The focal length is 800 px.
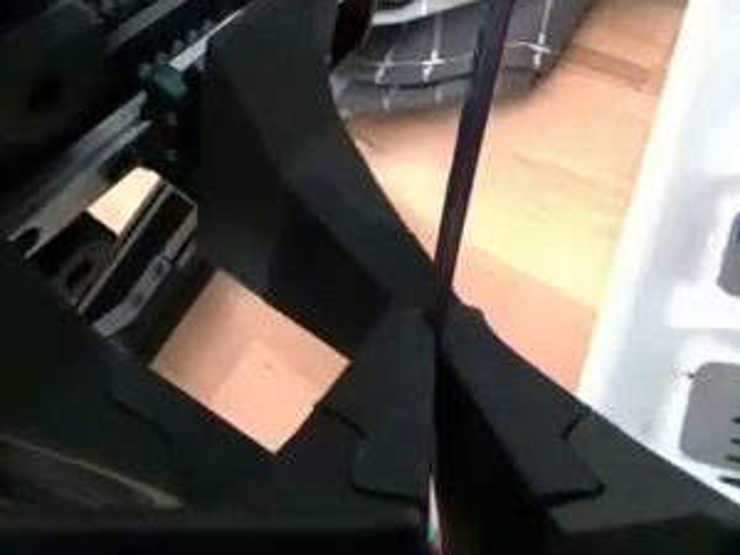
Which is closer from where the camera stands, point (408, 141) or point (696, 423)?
point (696, 423)

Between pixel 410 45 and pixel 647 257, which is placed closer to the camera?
pixel 647 257

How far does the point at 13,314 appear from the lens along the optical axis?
9.6 centimetres

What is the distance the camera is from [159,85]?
121 millimetres

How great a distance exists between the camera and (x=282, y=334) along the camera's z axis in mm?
404

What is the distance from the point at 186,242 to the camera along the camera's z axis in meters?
0.444

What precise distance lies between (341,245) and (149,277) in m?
0.358

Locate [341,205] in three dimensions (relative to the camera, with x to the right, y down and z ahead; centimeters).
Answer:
(-0.4, -1.0, 11.2)

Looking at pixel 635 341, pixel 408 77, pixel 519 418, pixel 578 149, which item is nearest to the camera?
pixel 519 418

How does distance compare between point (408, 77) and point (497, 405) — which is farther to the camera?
point (408, 77)

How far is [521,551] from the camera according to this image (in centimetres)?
6.8

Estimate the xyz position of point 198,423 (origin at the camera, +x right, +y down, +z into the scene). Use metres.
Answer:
(-0.021, 0.017, 0.096)

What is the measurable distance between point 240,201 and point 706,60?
228mm

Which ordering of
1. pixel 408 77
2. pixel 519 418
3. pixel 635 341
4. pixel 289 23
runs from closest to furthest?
pixel 519 418 → pixel 289 23 → pixel 635 341 → pixel 408 77

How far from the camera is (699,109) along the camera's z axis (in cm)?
28.5

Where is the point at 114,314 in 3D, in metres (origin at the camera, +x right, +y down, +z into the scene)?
(-0.143, 0.020, 0.445)

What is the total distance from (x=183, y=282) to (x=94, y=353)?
1.149 feet

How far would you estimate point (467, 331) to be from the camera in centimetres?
9.5

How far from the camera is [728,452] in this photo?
26.2 cm

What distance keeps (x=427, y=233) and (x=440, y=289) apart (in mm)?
263

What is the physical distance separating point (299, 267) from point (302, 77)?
2.9cm

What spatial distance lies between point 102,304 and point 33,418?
0.386m

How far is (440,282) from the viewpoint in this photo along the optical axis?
11.3cm
